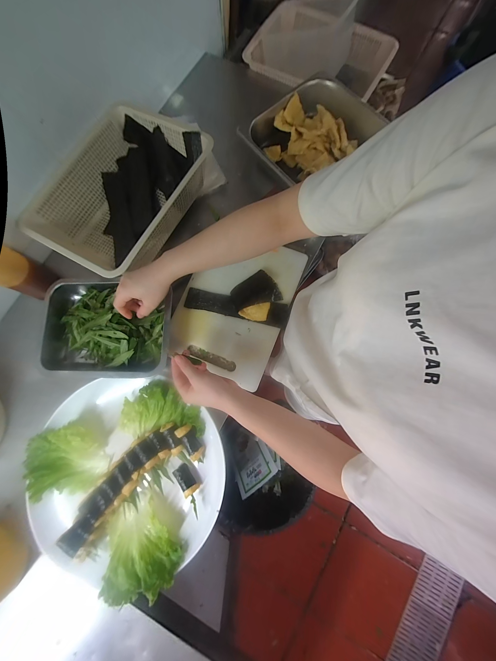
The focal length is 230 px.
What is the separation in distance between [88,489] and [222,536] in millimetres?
558

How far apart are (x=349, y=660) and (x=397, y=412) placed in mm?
1703

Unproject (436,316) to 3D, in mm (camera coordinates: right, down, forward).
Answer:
(136, -10, 166)

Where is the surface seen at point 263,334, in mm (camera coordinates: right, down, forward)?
(30, 10, 461)

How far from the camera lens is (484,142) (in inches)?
5.70

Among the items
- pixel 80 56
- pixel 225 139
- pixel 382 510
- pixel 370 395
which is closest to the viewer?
pixel 370 395

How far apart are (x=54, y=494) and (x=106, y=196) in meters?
0.606

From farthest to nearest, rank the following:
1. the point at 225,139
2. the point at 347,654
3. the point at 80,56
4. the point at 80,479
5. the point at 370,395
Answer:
the point at 347,654 > the point at 80,56 > the point at 225,139 > the point at 80,479 > the point at 370,395

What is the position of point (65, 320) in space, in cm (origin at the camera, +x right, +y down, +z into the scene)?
(-37.1, -2.0, 45.6)

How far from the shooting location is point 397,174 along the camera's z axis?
0.640ft

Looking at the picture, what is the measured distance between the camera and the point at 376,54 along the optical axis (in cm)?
63.4

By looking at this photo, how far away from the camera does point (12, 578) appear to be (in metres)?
0.403

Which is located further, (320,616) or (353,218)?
(320,616)

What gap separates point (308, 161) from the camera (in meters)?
0.531

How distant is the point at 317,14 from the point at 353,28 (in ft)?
0.369

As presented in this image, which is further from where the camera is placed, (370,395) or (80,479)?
(80,479)

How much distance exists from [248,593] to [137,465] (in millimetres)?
1213

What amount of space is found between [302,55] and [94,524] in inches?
46.17

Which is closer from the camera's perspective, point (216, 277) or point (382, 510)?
point (382, 510)

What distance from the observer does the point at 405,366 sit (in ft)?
0.644

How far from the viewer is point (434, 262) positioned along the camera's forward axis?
17.1cm

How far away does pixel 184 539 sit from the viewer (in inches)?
15.07

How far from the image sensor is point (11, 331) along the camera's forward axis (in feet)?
1.654
